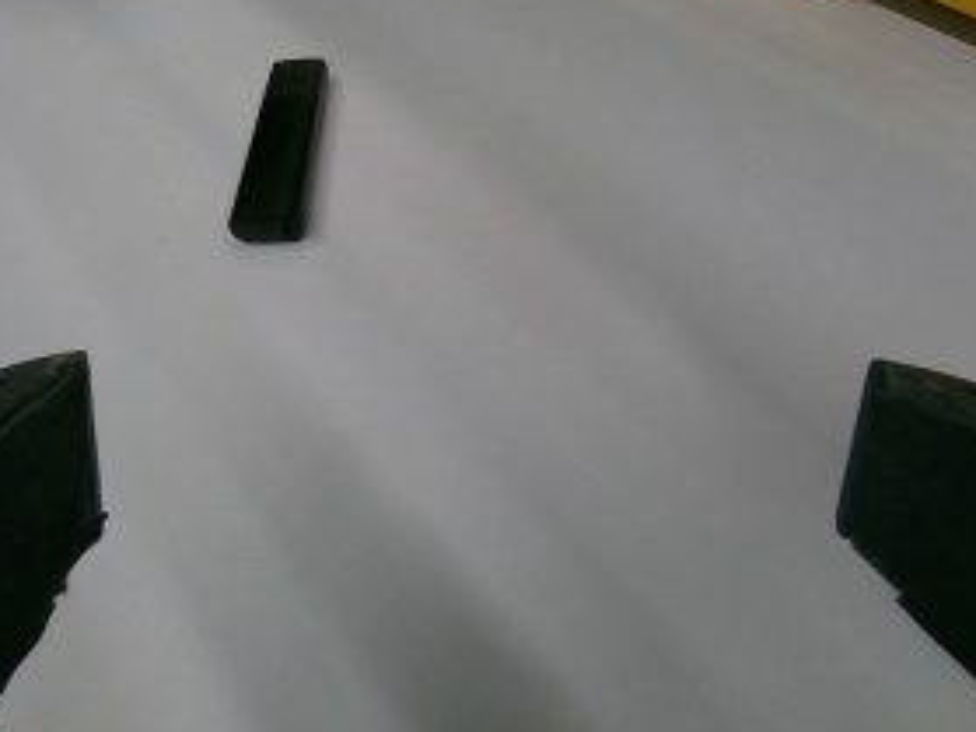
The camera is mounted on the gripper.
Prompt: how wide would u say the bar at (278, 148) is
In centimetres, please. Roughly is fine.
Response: 2 centimetres

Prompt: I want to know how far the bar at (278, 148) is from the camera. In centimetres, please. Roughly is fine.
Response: 20 centimetres

